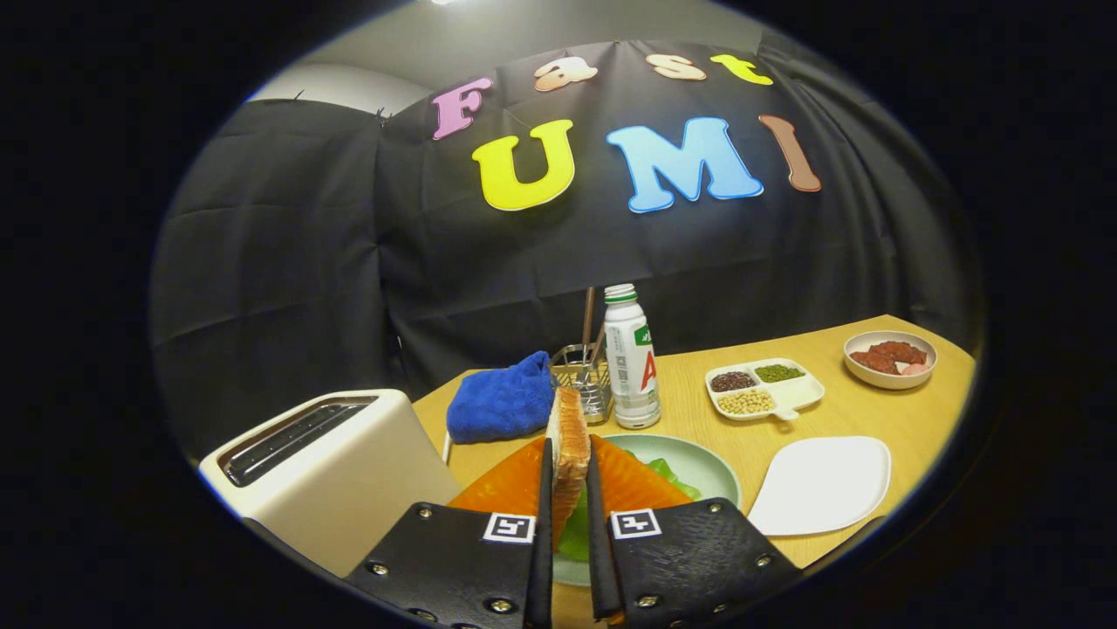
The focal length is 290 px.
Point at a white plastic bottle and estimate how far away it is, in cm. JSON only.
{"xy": [632, 357], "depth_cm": 32.5}
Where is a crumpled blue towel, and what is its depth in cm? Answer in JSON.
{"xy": [504, 399], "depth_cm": 38.7}
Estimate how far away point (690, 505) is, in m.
0.065
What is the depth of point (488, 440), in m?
0.368
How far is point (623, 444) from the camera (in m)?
0.276
